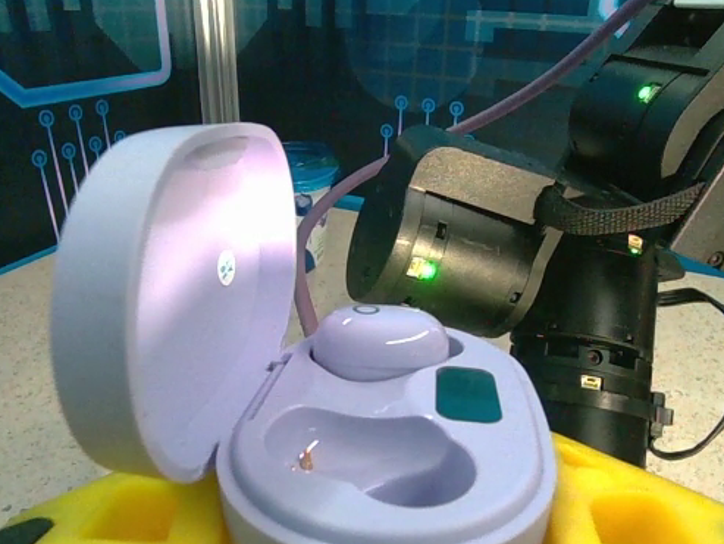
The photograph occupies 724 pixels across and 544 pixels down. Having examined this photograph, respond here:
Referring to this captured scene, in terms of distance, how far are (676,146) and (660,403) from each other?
10.1cm

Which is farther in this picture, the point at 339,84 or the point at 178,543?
the point at 339,84

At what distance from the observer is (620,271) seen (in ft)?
0.701

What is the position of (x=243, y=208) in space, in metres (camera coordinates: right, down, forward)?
(-0.017, -0.009, 0.085)

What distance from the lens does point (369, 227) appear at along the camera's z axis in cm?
22.0

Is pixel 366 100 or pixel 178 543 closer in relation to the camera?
pixel 178 543

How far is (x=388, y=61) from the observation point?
710mm

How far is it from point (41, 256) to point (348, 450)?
0.648 m

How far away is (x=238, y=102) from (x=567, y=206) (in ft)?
2.339

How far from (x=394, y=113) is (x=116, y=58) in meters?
0.338

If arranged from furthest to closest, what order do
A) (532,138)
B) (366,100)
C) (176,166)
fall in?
(366,100)
(532,138)
(176,166)

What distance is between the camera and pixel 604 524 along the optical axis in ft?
0.218

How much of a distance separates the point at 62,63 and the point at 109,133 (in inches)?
3.72

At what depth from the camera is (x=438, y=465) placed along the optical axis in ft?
0.209

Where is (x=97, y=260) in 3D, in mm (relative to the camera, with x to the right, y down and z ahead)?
(-22, -1, 49)

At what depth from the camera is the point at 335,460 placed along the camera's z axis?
0.067 m

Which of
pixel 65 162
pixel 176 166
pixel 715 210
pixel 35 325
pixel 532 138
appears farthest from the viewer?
pixel 532 138

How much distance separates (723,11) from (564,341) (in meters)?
0.127

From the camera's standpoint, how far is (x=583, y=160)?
23.6 cm

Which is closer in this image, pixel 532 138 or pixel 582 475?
pixel 582 475

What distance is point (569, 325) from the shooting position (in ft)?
0.697

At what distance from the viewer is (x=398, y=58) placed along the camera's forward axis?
703 mm

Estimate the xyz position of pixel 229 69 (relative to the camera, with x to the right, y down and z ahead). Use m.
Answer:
(-0.184, -0.283, 0.797)
